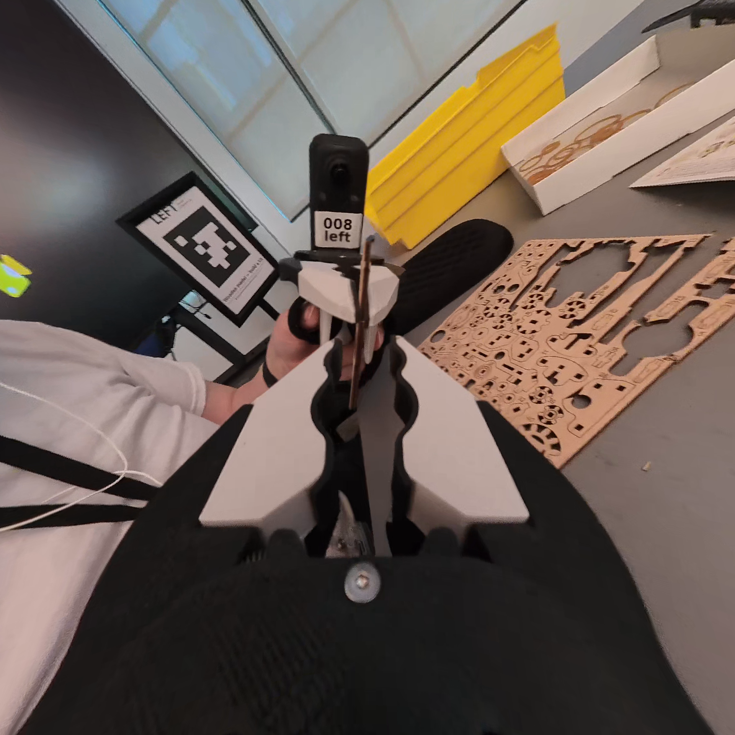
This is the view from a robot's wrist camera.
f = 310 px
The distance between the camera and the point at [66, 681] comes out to 0.04 metres.
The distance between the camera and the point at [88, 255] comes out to 1.25 metres.
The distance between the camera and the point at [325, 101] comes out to 2.31 metres.
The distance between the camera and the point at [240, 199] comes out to 2.51 metres.
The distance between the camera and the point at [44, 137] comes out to 1.06 metres.
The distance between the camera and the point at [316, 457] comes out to 0.08 metres.
